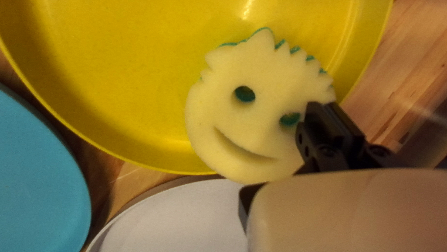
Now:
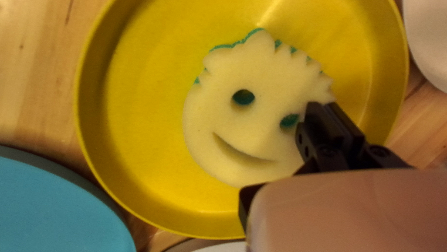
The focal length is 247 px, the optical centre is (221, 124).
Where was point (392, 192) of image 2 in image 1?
on the gripper
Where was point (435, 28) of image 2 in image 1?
out of view
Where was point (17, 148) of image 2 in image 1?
out of view
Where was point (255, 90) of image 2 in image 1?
moved
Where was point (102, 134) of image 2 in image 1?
[26, 18]
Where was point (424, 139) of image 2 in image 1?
[423, 55]
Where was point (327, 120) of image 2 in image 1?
on the gripper
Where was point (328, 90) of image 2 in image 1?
moved
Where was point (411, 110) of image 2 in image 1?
[407, 13]
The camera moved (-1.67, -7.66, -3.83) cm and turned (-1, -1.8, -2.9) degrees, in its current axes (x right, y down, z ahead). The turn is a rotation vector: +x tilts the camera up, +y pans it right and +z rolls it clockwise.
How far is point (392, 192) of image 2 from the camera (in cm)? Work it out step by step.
Same point in image 1: it moves with the camera, so can't triangulate
Depth by eye ≈ 7.1 cm
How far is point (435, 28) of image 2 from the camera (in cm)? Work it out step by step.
Same point in image 1: out of view, so can't triangulate
Depth by eye ≈ 19.8 cm
